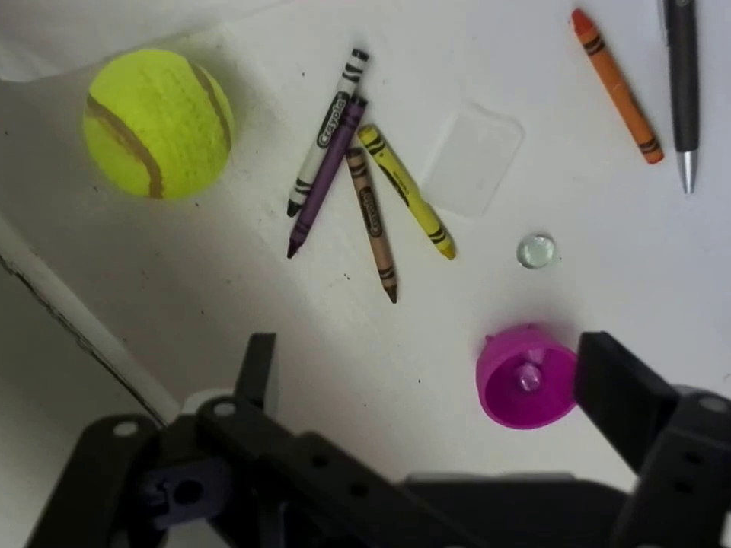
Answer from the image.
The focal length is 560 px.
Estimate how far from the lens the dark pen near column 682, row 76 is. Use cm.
27.1 centimetres

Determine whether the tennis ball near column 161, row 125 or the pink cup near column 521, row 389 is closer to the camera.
the tennis ball

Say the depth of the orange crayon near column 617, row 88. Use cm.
27.3 centimetres

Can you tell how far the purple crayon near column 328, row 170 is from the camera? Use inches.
10.9 inches

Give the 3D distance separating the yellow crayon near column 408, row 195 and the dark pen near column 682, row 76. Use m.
0.135 metres

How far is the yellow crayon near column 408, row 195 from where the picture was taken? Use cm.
28.6 centimetres

